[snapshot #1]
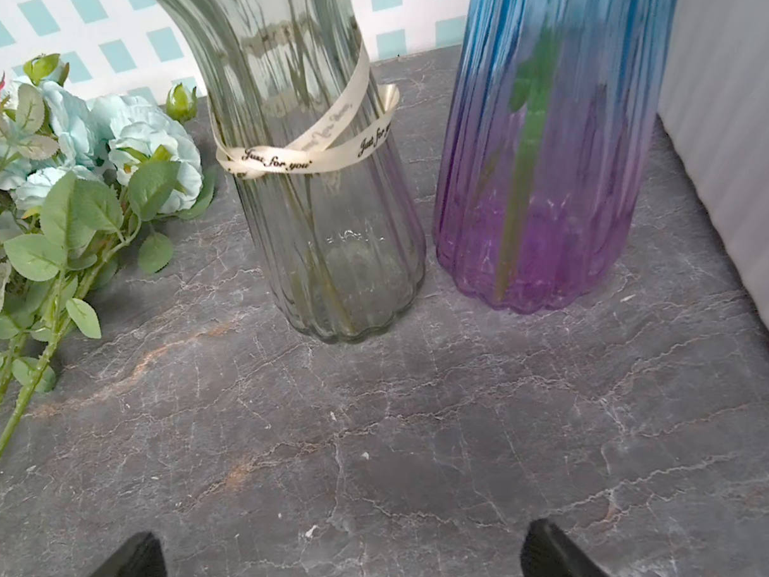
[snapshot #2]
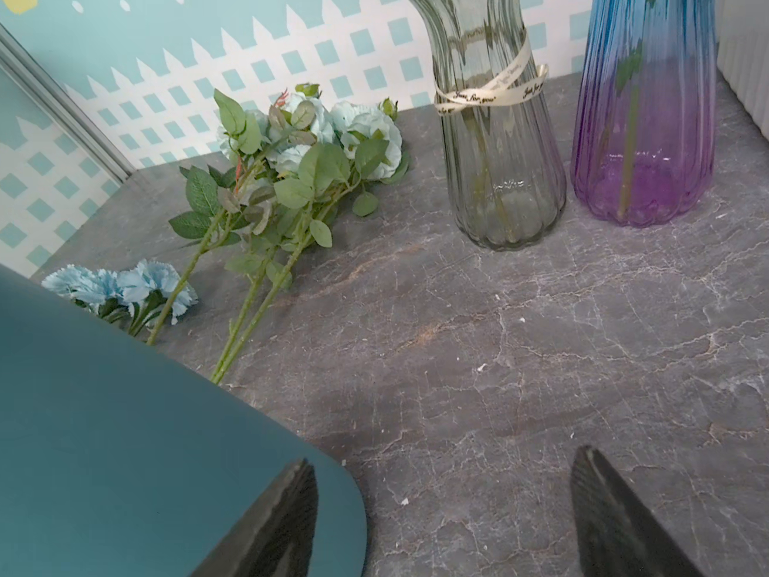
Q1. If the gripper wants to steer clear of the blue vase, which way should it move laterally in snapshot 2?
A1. left

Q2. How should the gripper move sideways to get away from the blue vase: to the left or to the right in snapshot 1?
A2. left

